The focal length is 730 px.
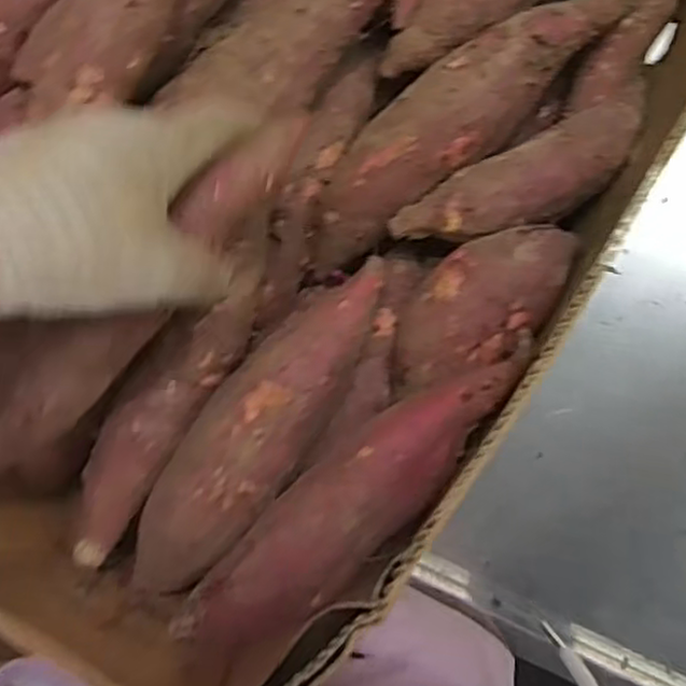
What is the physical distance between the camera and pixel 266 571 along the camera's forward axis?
34.1 cm

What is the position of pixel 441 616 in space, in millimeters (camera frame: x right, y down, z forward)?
(56, 152, 448)

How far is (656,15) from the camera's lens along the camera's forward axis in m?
0.369

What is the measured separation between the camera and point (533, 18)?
0.357 m

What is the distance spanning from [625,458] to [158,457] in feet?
1.032

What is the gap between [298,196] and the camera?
0.407 meters

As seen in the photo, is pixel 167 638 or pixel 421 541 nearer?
pixel 421 541

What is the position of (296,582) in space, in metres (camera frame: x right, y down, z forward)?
(-0.020, 0.100, 0.338)

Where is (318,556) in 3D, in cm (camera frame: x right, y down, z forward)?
(-1.1, 8.9, 33.7)

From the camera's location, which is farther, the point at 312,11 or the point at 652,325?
the point at 652,325

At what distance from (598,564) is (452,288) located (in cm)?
26.8

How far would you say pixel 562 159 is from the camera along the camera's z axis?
1.157ft

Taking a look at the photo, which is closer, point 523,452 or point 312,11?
point 312,11

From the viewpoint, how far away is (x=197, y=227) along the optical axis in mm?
312

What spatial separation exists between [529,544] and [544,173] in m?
0.276

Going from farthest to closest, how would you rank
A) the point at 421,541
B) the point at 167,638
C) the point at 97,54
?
1. the point at 167,638
2. the point at 97,54
3. the point at 421,541

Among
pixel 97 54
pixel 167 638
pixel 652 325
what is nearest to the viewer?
pixel 97 54

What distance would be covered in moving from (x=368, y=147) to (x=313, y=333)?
10.8 cm

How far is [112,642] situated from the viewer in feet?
1.093

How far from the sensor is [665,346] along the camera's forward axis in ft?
1.645

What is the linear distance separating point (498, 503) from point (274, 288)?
0.741 feet

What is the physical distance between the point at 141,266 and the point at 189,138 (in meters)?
0.058

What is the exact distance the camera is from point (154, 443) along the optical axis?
1.221 ft
